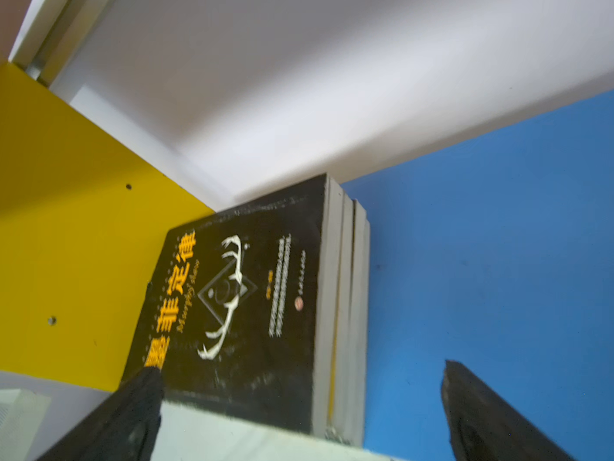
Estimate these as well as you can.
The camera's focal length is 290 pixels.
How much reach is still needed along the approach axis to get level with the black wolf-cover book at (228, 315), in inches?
It's 3.8 inches.
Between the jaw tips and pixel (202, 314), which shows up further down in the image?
The jaw tips are further down in the image.
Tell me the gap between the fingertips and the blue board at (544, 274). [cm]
I'd put it at 15.3 centimetres.
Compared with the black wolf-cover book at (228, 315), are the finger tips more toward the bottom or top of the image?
The finger tips are closer to the bottom edge than the black wolf-cover book at (228, 315).
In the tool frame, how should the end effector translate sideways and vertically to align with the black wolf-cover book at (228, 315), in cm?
Shift 4.7 centimetres to the left and 7.1 centimetres down.
